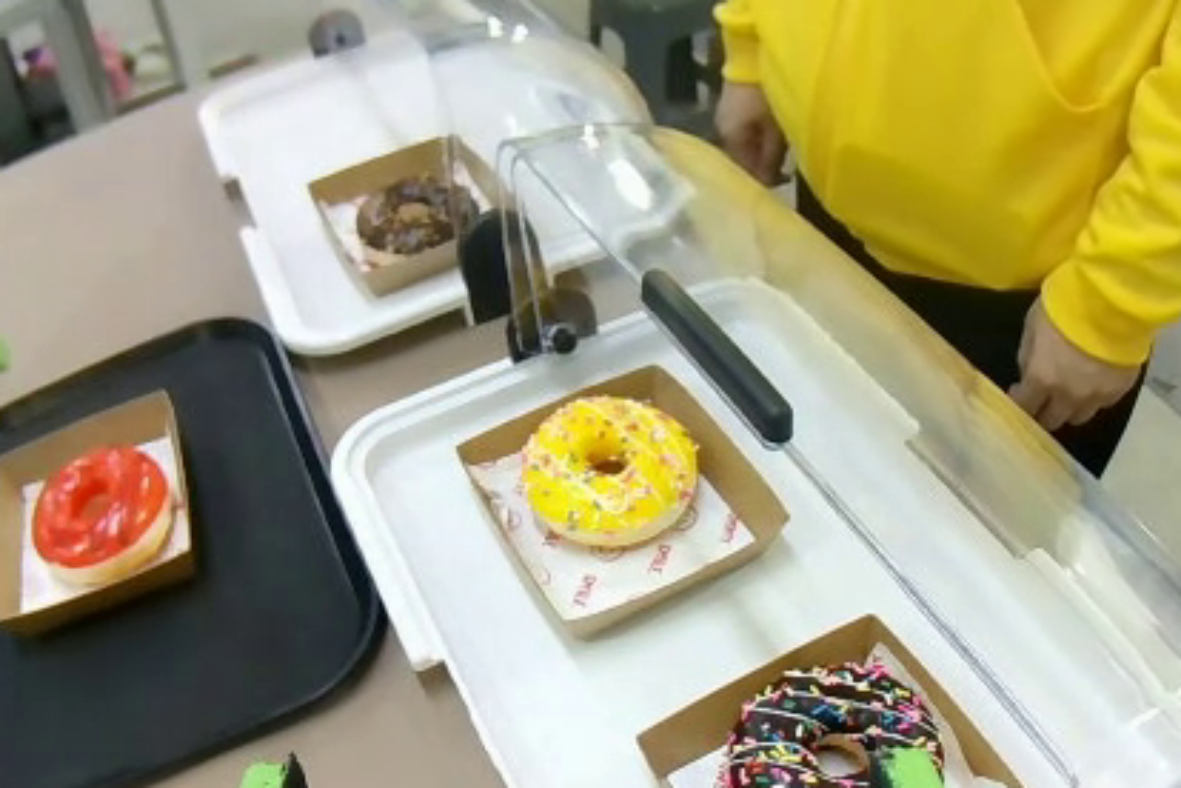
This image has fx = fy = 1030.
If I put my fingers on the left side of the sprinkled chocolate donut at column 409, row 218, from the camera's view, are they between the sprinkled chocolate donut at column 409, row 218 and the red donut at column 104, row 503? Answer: yes
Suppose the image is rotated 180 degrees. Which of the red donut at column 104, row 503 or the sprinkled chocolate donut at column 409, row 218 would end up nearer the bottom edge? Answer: the sprinkled chocolate donut
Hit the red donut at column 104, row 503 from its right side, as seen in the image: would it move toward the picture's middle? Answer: no
